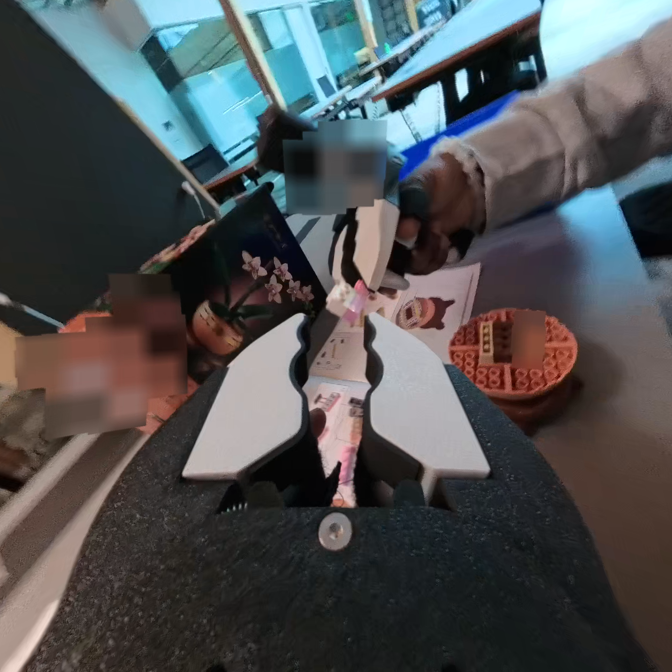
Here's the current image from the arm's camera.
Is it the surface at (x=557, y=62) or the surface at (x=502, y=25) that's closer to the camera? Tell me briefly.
The surface at (x=502, y=25) is closer.
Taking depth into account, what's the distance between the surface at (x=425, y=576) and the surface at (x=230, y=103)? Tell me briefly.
Approximately 595 cm.
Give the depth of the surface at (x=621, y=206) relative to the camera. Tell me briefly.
I'd say 34 cm.
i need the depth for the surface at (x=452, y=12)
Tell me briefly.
Its depth is about 439 cm.
